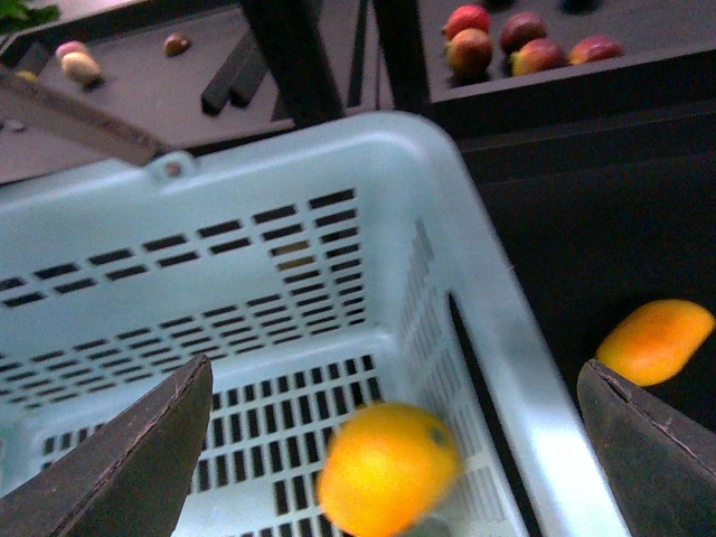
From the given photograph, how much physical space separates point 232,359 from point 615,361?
0.337 m

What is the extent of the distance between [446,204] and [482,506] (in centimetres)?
15.2

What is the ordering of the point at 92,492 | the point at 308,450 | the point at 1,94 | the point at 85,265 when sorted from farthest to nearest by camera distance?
the point at 308,450 > the point at 85,265 > the point at 1,94 > the point at 92,492

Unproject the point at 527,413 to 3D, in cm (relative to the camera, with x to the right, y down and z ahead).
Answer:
(5.5, 4.6, 14.5)

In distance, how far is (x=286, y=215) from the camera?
246 mm

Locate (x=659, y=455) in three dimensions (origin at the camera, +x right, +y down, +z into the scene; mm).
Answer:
(52, 31, 76)

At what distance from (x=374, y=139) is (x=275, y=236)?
8.0 cm

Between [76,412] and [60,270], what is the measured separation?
17.8 centimetres

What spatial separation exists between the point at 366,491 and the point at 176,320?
165 millimetres

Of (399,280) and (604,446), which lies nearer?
(604,446)

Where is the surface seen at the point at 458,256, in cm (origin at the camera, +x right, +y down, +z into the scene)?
(4.0, -0.7, 18.1)

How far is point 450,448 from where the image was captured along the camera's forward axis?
0.805 feet

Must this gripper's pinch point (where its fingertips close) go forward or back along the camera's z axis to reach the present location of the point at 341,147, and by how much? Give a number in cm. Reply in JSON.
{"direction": "forward", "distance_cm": 11.7}

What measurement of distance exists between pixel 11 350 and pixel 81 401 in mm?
91

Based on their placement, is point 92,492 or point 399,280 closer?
point 92,492

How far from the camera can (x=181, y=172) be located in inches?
8.33

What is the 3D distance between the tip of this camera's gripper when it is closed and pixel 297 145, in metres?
0.149

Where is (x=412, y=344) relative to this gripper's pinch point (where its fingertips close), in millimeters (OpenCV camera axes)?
(28, 24, 194)

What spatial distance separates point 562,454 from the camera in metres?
0.136

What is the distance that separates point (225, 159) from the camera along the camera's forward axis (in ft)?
0.718

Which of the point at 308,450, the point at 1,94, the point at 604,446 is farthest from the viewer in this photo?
the point at 308,450

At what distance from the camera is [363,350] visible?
36.3cm

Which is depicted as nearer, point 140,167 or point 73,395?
point 140,167

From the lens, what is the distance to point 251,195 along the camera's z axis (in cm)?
22.6

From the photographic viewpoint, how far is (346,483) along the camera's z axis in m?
0.247

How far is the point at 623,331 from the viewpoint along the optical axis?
0.414m

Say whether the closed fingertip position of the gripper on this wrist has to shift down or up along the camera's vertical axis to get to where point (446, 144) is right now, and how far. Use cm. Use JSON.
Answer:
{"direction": "up", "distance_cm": 8.2}
